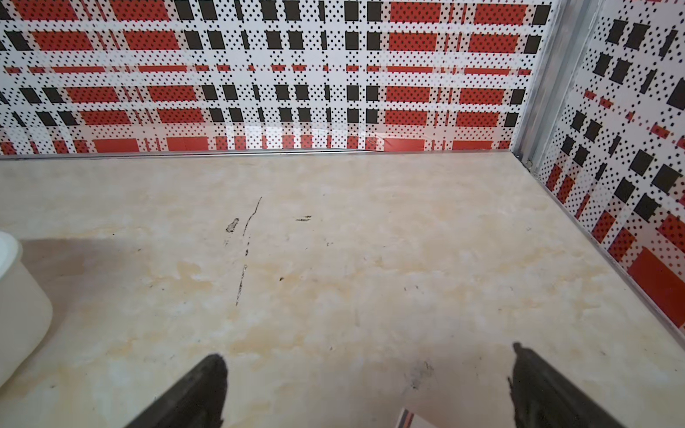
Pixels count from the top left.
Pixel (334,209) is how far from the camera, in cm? roughly 34.7 cm
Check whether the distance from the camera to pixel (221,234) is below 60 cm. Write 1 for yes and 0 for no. 1
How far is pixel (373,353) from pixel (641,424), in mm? roughly 174 mm
